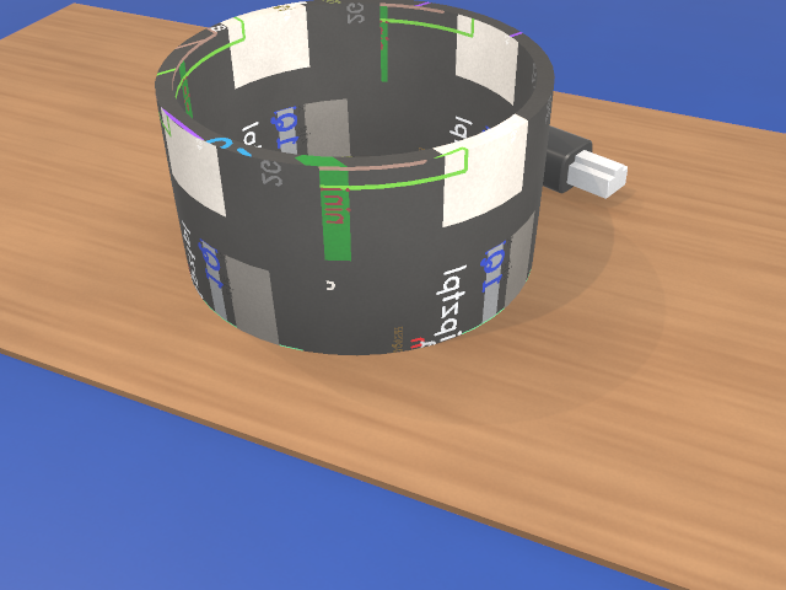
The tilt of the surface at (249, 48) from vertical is 0 deg.
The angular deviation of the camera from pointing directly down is 53 deg.
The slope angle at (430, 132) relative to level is 89 deg.
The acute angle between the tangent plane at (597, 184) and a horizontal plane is 89 deg.
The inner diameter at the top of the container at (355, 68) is 9.7cm.
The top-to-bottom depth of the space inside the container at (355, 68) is 5.3cm.
